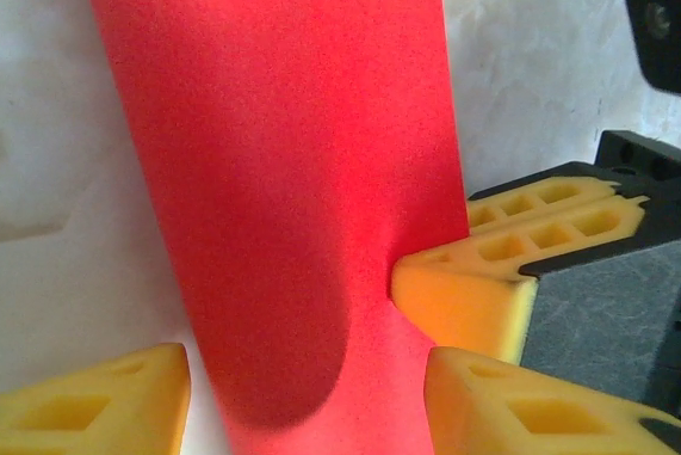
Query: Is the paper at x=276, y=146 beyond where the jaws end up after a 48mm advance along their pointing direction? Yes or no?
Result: no
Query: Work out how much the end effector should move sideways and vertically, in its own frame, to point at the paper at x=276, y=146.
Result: left by 7mm, up by 38mm
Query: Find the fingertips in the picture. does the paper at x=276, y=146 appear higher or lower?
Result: higher
